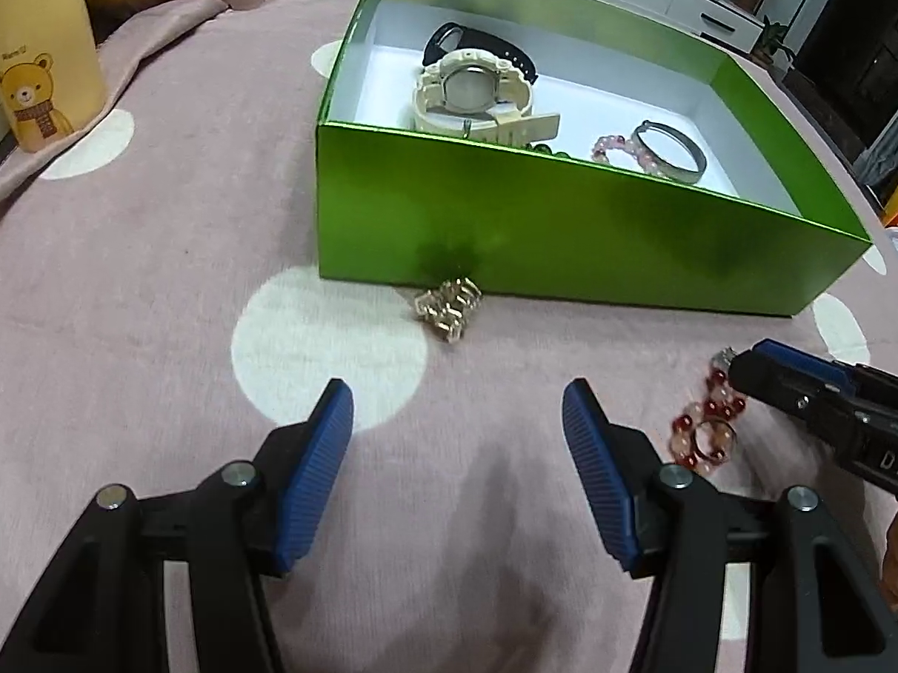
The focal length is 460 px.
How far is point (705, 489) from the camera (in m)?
0.07
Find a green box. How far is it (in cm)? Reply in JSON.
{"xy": [567, 238], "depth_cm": 15.9}
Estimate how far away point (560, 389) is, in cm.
16.8
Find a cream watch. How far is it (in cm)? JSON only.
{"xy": [471, 94], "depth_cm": 24.4}
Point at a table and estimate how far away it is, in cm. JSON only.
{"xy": [85, 275], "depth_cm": 14.5}
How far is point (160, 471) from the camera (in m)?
0.12
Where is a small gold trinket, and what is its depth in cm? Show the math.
Position in the image: (449, 305)
Endpoints: (431, 325), (469, 279)
Size in pixels = √((469 - 431)² + (325 - 279)²) = 60 px
True size ≈ 2.3 cm
Depth = focal length · true size / size in pixels = 460 · 2.3 / 60 = 17.6 cm
